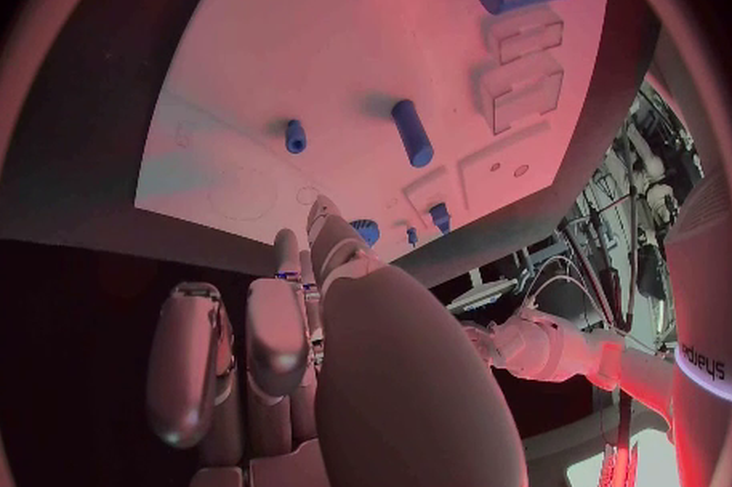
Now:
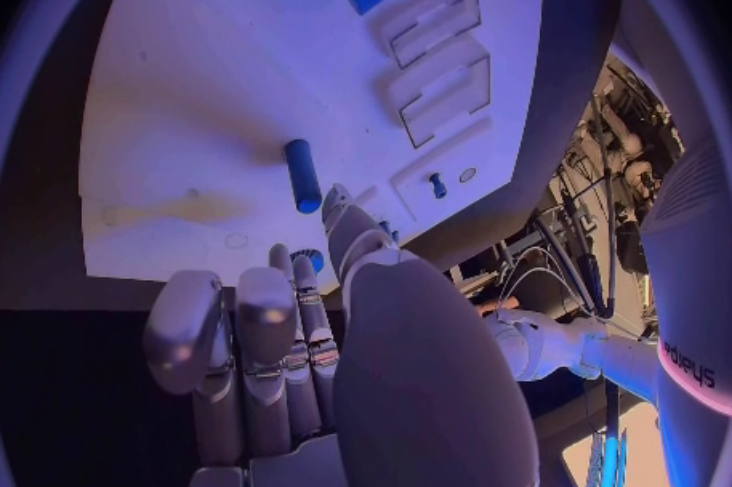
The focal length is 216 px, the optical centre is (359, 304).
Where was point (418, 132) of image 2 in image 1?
[500, 121]
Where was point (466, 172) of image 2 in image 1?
[521, 167]
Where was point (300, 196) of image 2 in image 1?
[414, 150]
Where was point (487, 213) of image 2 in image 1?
[525, 214]
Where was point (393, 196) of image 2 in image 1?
[456, 179]
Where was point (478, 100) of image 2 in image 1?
[548, 104]
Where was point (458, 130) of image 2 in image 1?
[522, 128]
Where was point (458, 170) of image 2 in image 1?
[515, 165]
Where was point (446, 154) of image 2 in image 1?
[510, 147]
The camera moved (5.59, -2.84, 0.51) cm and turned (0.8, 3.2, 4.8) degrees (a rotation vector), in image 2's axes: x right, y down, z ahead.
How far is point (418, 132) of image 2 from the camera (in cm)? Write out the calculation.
In image 1: (500, 121)
Lens distortion: too large to triangulate
Depth by eye ~ 13.4 cm
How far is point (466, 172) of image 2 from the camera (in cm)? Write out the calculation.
In image 1: (521, 167)
Lens distortion: too large to triangulate
Depth by eye ~ 22.0 cm
